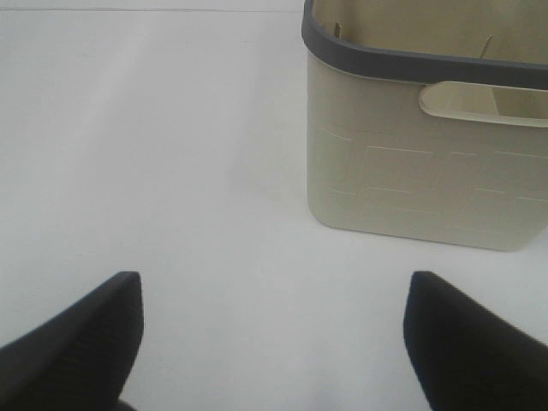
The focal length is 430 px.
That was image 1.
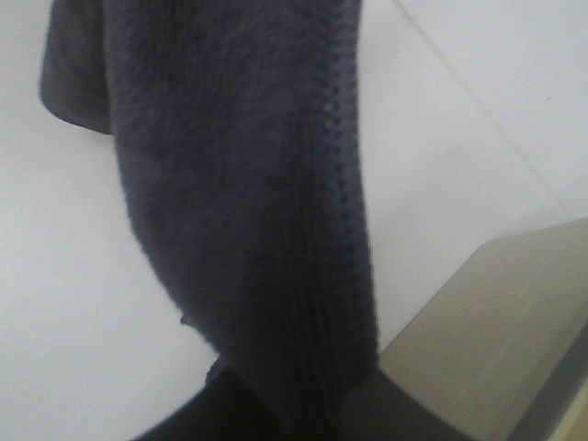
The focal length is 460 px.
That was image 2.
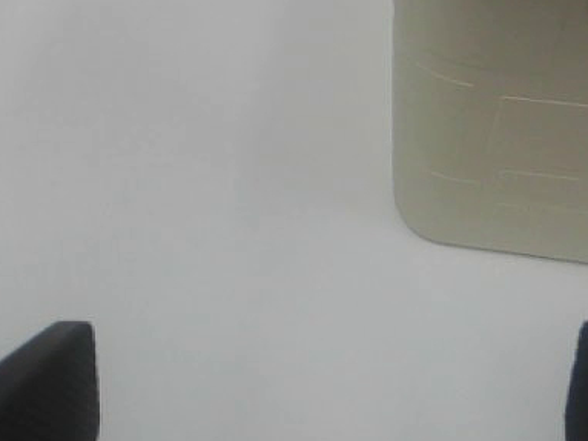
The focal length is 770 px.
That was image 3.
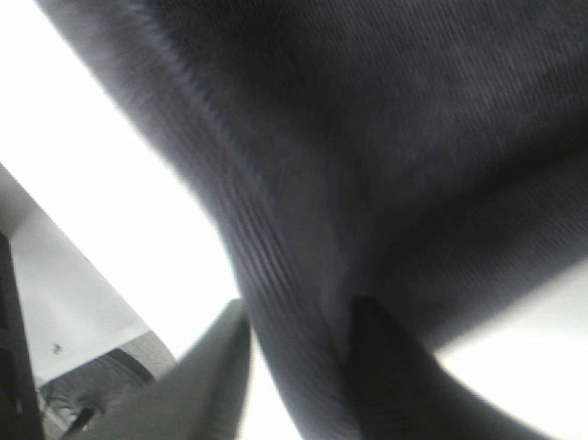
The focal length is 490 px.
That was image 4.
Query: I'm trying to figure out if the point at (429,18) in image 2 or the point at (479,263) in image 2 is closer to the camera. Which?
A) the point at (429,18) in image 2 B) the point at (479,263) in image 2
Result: B
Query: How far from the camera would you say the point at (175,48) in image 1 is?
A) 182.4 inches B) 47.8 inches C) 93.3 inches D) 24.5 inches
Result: D
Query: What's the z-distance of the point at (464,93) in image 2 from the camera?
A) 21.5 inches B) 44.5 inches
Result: A
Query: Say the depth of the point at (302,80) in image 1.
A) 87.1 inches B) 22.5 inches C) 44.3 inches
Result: B
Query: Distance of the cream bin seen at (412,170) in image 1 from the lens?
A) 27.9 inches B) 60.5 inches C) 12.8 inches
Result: C
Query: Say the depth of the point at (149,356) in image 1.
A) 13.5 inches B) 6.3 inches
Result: A
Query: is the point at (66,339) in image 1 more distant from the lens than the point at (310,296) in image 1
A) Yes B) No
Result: B
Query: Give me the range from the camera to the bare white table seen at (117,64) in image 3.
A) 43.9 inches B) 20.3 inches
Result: B
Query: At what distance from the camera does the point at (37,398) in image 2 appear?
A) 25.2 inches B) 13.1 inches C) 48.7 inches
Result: B
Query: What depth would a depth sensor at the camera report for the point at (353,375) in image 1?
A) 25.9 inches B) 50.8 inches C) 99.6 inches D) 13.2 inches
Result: D
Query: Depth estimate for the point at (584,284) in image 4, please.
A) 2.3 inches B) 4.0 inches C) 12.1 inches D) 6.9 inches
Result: D
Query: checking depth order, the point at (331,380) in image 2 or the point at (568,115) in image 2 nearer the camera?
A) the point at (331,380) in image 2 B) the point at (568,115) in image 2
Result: A
